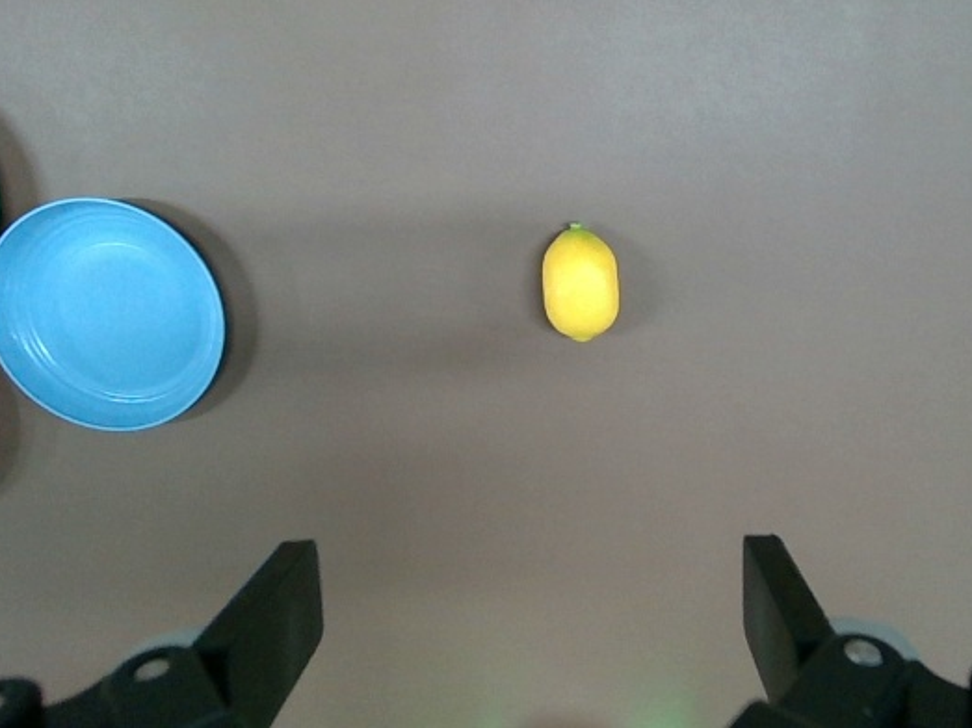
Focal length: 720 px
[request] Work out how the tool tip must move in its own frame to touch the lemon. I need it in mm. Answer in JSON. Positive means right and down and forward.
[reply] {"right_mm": 15, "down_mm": -16, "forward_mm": 382}
